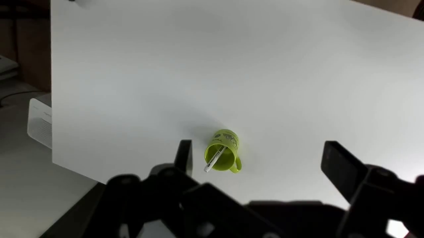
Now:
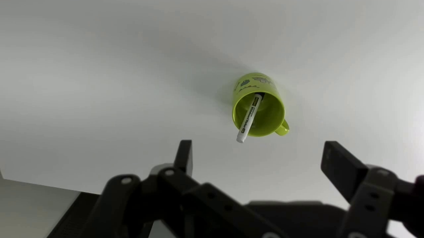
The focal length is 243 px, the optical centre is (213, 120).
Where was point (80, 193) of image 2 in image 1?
[97, 183]
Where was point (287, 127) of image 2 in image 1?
[238, 168]
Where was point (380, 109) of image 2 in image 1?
[305, 168]
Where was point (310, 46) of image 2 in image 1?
[261, 121]
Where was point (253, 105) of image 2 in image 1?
[219, 151]
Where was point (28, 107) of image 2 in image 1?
[84, 121]
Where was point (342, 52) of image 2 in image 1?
[281, 128]
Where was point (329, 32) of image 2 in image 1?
[273, 116]
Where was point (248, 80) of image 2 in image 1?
[219, 135]
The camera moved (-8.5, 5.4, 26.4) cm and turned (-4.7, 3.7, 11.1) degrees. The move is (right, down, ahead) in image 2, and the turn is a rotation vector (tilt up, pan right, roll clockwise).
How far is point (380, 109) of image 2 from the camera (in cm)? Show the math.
In image 1: (305, 168)
Lens distortion: small
With the camera's turn undone = (305, 168) rotated by (4.7, -3.7, -11.1) degrees = (292, 130)
Shift in x = 292 − 380 = -88 px
Pixels from centre = 292 − 213 = 79 px
Depth = (focal length × move right − pixels from centre × move ahead) / shift = (243 × (-8.5) − 79 × 26.4) / (-88) = (-2065.5 − 2085.6) / (-88) = -4151.1 / (-88) = 47.2 cm
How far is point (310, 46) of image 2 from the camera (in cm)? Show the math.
In image 1: (261, 121)
Lens distortion: small
With the camera's turn undone = (261, 121) rotated by (4.7, -3.7, -11.1) degrees = (243, 94)
Shift in x = 243 − 310 = -67 px
Pixels from centre = 243 − 213 = 30 px
Depth = (focal length × move right − pixels from centre × move ahead) / shift = (243 × (-8.5) − 30 × 26.4) / (-67) = (-2065.5 − 792) / (-67) = -2857.5 / (-67) = 42.6 cm
